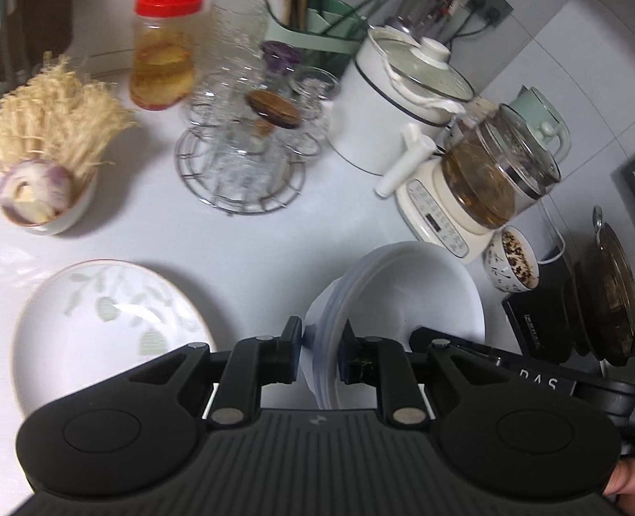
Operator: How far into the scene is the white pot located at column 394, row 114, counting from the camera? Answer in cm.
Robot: 36.1
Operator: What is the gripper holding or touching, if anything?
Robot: The gripper is holding a white bowl by its rim.
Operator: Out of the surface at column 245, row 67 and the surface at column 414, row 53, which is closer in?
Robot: surface at column 245, row 67
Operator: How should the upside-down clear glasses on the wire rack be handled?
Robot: Gently, one at a time, without squeezing hard
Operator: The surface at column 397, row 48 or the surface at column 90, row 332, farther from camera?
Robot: surface at column 397, row 48
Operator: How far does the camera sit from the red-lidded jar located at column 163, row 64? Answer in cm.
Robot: 31.1
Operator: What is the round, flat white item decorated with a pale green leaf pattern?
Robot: A plate
